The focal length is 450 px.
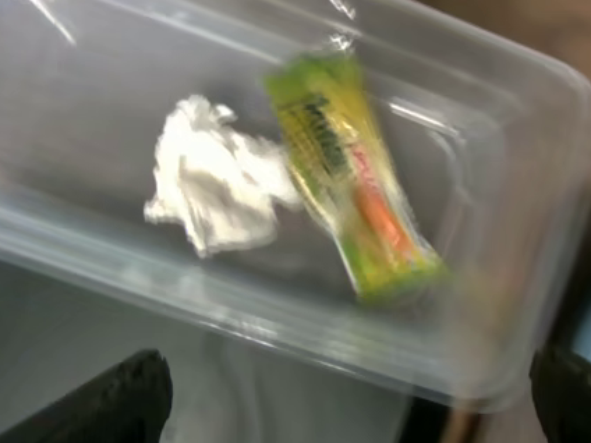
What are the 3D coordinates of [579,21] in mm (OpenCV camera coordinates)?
(179, -127, 264)

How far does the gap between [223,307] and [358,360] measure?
0.08 m

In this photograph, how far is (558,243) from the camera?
0.26 meters

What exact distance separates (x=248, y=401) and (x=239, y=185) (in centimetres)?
12.5

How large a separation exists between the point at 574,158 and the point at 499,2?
108 millimetres

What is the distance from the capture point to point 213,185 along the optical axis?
0.751 feet

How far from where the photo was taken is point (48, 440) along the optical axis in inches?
2.72

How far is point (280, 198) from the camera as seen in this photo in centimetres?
23.6

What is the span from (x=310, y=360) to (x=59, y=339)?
0.14 meters

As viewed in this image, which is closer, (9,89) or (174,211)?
(174,211)

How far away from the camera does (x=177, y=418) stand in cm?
26.4

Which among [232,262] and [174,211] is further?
[232,262]

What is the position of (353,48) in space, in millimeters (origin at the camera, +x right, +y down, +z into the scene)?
(34, -102, 263)

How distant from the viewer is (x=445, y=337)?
263mm

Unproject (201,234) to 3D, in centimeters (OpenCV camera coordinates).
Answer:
(-4.5, 0.6, 22.9)

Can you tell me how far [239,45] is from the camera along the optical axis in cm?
26.4

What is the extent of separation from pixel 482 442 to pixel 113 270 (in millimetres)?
237

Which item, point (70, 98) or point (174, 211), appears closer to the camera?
point (174, 211)

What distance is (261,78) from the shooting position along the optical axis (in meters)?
0.26

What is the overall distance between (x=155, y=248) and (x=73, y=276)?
47 millimetres

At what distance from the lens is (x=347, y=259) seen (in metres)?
0.25
